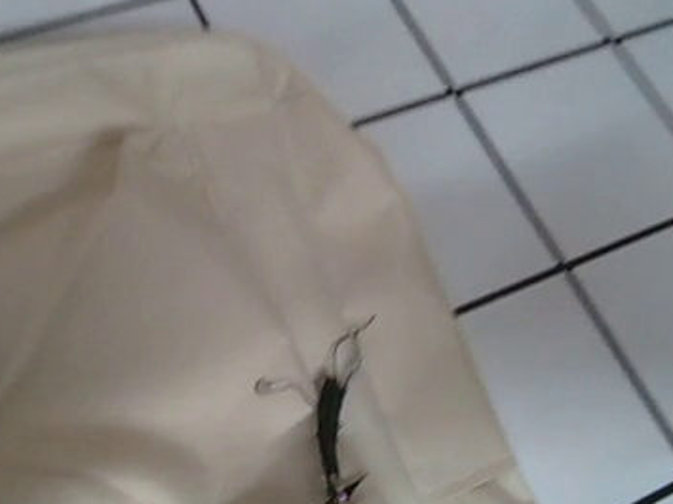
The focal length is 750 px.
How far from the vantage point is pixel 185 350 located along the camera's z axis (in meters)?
0.250

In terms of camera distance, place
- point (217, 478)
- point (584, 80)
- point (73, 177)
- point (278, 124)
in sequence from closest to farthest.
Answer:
1. point (217, 478)
2. point (73, 177)
3. point (278, 124)
4. point (584, 80)

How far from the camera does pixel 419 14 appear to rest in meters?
0.400

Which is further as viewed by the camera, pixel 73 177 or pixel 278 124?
pixel 278 124

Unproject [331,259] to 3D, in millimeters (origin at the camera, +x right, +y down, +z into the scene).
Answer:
(-3, 3, 300)

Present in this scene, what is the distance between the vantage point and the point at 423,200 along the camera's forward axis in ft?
1.157

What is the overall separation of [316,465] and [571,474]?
0.392 ft

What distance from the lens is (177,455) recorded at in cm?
23.0

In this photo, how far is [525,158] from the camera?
0.376 meters

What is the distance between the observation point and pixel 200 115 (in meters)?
0.318

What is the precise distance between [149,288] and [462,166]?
6.82 inches

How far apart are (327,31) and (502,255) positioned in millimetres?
140

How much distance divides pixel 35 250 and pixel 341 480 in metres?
0.134

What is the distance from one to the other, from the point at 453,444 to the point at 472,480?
0.015m

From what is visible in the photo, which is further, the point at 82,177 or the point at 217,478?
the point at 82,177

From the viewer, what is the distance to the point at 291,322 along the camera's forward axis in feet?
0.920

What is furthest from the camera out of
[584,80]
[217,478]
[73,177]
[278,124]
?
[584,80]

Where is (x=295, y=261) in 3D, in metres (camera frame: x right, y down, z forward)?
(-0.016, 0.004, 0.292)

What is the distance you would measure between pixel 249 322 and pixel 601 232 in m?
0.185

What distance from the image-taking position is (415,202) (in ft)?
1.152

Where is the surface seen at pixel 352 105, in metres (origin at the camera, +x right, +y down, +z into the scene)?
(0.007, -0.069, 0.366)

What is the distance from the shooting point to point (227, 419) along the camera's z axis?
0.808ft

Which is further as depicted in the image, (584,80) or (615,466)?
(584,80)
